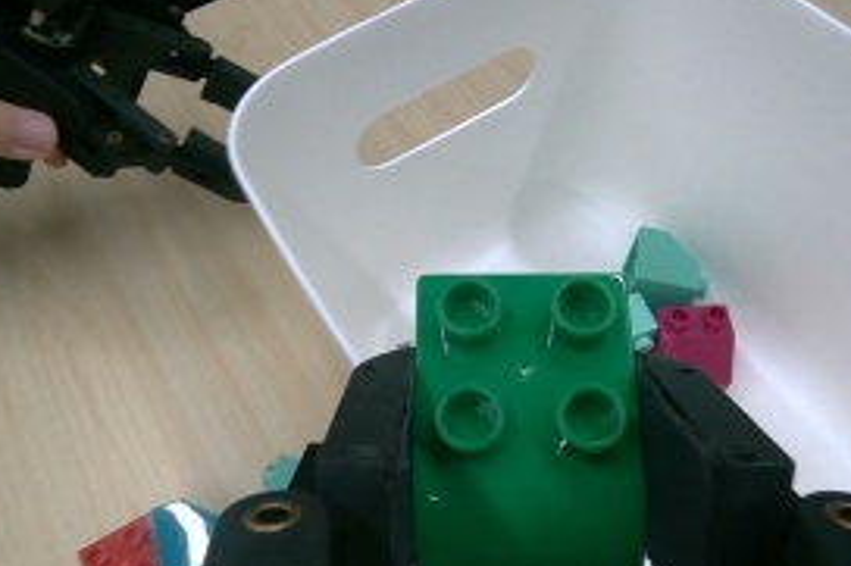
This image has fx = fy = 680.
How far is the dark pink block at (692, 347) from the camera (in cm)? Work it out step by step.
Physical span ~ 3.3 cm
Opposite edges: (655, 347), (733, 347)
Span in pixels = 733 - 655 = 78 px
Distance = focal length * physical span / span in pixels = 680 * 3.3 / 78 = 28.8 cm
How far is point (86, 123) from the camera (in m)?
0.269
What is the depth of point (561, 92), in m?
0.297
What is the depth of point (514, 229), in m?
0.349
